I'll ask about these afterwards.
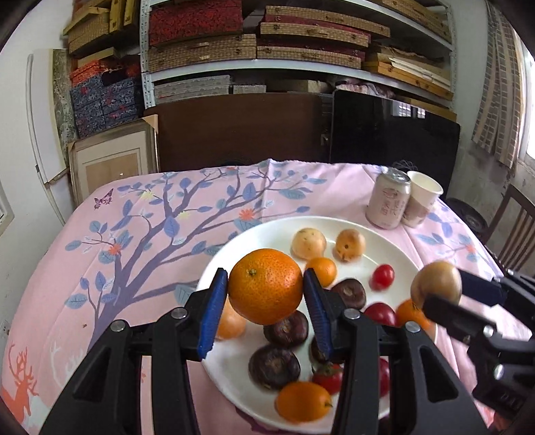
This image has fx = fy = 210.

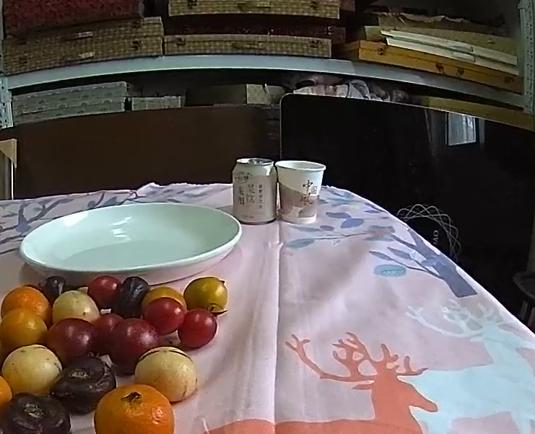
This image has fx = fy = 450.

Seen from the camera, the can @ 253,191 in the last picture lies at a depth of 64 cm.
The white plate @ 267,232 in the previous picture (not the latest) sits 27 cm from the camera.
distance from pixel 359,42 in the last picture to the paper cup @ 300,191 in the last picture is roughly 96 cm
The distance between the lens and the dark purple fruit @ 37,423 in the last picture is 21 cm.
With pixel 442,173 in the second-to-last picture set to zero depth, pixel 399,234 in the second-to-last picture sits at -71 cm.
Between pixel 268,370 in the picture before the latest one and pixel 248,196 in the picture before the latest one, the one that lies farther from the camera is pixel 248,196 in the picture before the latest one.
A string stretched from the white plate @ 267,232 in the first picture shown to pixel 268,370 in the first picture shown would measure 17 cm.
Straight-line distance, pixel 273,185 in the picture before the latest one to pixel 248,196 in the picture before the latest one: 6 cm.
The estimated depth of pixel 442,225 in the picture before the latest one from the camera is 31 cm.
